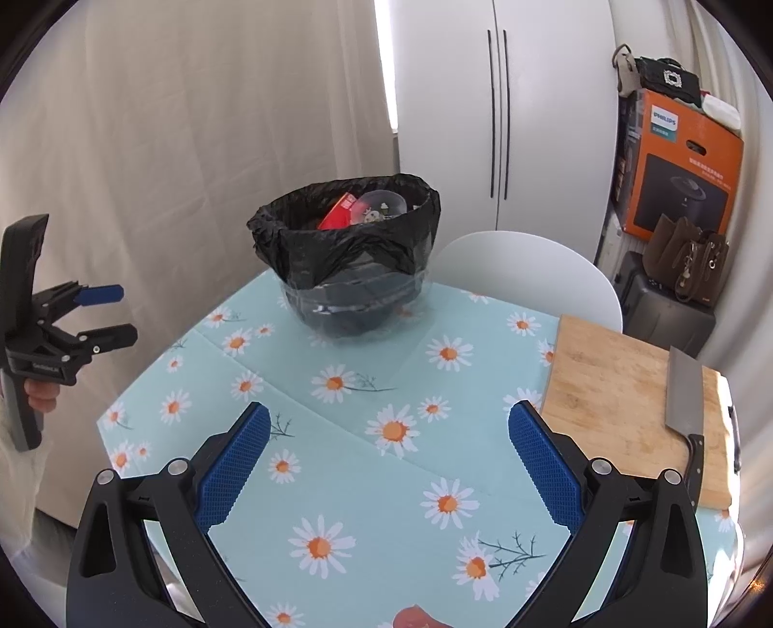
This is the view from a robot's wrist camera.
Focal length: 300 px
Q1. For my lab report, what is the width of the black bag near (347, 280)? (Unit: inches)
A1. It measures about 8.4in.

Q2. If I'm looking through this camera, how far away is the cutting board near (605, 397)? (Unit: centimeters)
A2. Depth: 28.9cm.

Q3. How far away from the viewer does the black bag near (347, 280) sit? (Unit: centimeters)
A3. It's roughly 33.9cm from the lens.

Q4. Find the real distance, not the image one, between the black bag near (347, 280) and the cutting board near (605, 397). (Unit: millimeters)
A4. About 352mm apart.

